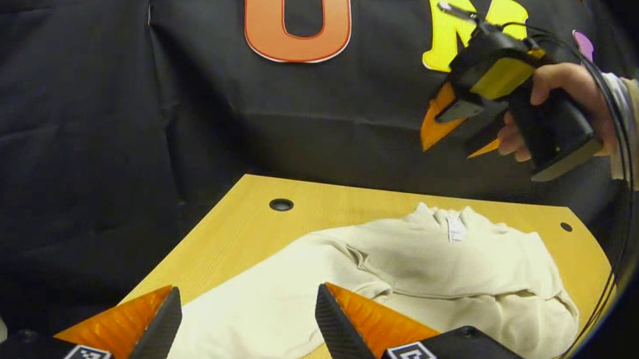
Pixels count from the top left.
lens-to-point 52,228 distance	19.0 inches.
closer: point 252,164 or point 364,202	Point 364,202.
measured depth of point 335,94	24.4 inches.
